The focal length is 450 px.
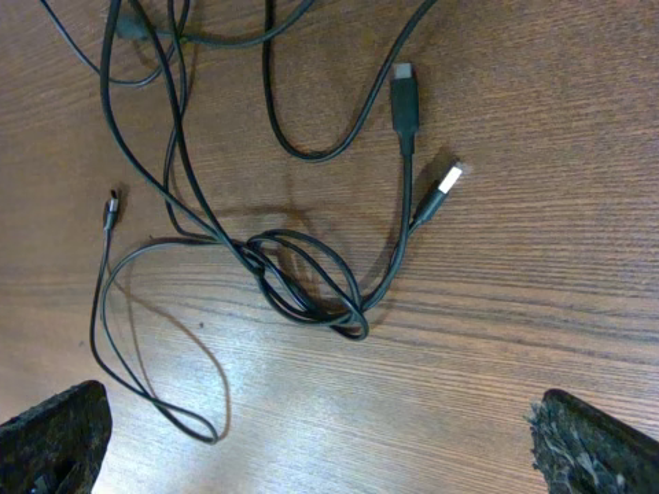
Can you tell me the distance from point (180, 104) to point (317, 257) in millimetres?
134

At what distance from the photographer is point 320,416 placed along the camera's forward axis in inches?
11.37

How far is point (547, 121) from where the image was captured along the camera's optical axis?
0.182 meters

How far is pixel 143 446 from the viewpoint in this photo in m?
0.420

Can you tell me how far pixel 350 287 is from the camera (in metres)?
0.248

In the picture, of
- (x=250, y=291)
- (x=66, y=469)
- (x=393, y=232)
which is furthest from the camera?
(x=250, y=291)

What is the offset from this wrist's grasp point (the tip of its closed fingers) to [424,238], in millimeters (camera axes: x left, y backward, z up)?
(-48, -127, 39)

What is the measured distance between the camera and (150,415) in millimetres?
400

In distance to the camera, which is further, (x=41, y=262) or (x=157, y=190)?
(x=41, y=262)

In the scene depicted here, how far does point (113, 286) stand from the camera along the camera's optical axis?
0.382 m

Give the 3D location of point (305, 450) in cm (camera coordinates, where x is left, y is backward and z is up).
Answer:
(1.6, -30.3, -13.9)

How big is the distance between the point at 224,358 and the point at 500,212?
0.221 metres

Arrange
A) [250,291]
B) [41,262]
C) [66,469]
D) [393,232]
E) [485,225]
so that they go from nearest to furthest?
1. [66,469]
2. [485,225]
3. [393,232]
4. [250,291]
5. [41,262]

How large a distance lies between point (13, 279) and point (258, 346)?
35.4 centimetres

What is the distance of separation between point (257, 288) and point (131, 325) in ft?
0.522

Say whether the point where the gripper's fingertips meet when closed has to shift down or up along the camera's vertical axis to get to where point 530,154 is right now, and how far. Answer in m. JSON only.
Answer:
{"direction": "up", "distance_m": 0.074}

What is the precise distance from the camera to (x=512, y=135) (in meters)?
0.190

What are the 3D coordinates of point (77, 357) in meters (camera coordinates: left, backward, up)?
(0.256, -0.448, -0.112)

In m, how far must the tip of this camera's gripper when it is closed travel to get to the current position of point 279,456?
0.255

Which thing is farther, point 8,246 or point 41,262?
point 8,246

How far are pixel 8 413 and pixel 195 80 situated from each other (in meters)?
0.575

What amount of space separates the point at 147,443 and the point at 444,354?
322 millimetres

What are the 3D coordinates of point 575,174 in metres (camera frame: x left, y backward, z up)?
(-0.100, -0.181, 0.029)

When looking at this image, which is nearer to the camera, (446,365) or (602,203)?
(602,203)

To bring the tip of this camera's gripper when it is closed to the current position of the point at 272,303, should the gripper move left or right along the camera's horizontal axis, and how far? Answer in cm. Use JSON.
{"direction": "left", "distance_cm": 3.5}

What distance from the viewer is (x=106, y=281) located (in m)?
0.382

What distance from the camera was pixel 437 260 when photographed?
8.68 inches
